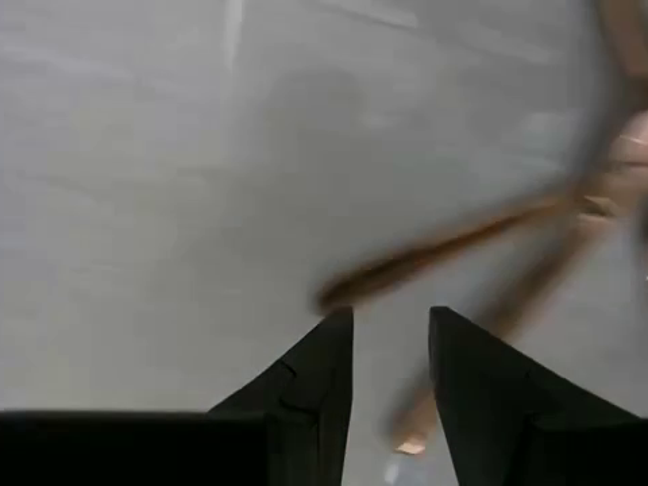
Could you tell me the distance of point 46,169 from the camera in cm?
14.3

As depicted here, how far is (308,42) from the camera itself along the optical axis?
0.134m

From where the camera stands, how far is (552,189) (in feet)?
0.488

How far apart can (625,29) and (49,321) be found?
0.217 metres

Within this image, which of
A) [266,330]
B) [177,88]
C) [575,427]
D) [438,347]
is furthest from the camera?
[266,330]

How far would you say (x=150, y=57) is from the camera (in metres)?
0.134

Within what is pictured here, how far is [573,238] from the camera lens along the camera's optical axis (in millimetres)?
153

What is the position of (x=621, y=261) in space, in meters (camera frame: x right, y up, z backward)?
(0.113, -0.007, -0.157)

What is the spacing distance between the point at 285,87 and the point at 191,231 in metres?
0.057

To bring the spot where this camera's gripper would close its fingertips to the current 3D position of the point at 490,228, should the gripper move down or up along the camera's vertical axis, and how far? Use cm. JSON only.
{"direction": "up", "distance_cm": 2.4}

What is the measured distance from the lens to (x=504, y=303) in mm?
162

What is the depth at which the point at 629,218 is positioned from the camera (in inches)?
5.99

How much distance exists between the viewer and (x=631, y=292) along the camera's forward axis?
0.162 meters

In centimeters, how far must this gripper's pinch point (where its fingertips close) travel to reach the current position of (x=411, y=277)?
5.2

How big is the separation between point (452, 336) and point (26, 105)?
0.461 ft

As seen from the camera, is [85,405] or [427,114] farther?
[85,405]

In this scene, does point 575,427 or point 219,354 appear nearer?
point 575,427

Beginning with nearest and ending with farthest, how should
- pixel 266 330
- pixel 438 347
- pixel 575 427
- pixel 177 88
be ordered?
pixel 575 427, pixel 438 347, pixel 177 88, pixel 266 330

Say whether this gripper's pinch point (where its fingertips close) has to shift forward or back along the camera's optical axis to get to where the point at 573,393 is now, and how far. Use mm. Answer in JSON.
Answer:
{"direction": "back", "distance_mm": 47}

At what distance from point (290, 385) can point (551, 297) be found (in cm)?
13.3

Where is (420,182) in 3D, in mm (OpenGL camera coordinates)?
(33, 21, -147)

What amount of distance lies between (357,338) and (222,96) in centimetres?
9.6

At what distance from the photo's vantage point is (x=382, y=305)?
0.160 metres

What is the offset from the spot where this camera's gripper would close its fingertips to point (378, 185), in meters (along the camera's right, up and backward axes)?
(0.001, 0.038, -0.039)

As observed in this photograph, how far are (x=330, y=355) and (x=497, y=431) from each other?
2.9 centimetres

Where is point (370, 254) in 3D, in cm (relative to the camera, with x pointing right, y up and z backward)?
(1.7, -0.4, -15.4)
